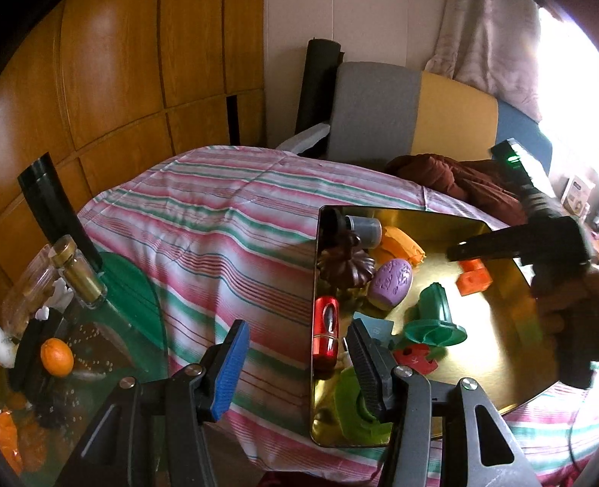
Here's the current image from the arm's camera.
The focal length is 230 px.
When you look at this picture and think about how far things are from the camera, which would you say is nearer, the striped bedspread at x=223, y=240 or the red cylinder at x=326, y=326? the red cylinder
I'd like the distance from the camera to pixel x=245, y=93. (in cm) approx. 106.2 cm
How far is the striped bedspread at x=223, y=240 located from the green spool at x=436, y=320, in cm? approx. 27.3 cm
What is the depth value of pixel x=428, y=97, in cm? approx. 73.8 cm
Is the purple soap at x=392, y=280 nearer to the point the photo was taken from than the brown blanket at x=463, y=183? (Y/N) Y
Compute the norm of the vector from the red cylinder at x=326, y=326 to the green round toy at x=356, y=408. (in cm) approx. 7.9 cm
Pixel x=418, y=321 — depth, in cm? approx. 18.6 cm
